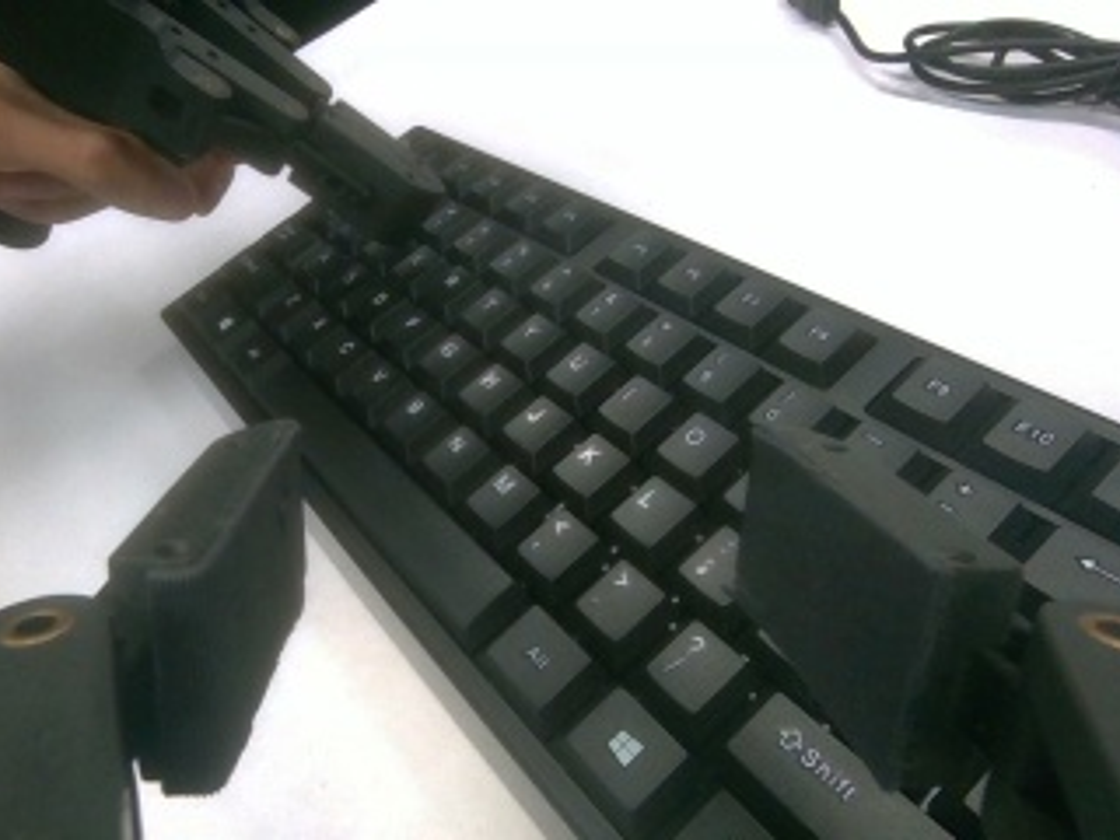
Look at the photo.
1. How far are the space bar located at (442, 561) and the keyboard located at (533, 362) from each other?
~6.0 centimeters
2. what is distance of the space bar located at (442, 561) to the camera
~17.3 centimeters
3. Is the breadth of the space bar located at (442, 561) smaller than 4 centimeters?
Yes
